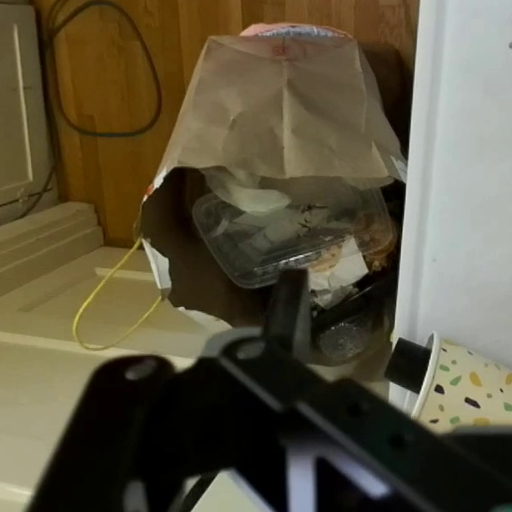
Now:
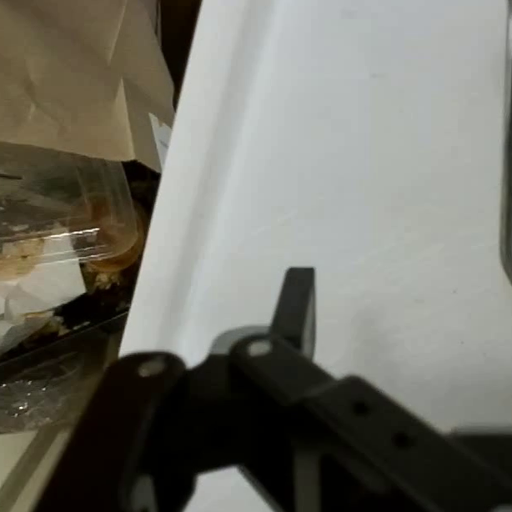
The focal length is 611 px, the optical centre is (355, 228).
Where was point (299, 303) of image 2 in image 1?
on the gripper
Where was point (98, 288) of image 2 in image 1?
[374, 270]
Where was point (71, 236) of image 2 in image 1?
[355, 240]
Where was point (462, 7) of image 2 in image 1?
[508, 58]
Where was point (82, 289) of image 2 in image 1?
[366, 271]
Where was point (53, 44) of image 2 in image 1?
[337, 130]
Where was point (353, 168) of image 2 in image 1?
[480, 133]
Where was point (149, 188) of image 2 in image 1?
[394, 205]
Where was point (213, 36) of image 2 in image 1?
[415, 95]
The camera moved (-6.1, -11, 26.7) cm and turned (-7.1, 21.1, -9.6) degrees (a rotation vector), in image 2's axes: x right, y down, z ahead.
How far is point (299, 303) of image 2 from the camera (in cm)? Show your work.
Same point in image 1: it moves with the camera, so can't triangulate
Depth ≈ 13.6 cm
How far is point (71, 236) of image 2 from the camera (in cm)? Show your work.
Same point in image 1: (355, 240)
Lens distortion: small
Corrected for the turn = (355, 240) rotated by (7.1, -21.1, 9.6) degrees = (124, 141)
Parallax in y = 141 − 236 = -95 px
Pixels from centre = 141 − 228 = -87 px
Depth = (focal length × move down − pixels from centre × move ahead) ÷ parallax = (611 × (-11) − (-87) × 26.7) ÷ (-95) = (-6721 − (-2322.9)) ÷ (-95) = -4398.1 ÷ (-95) = 46.3 cm
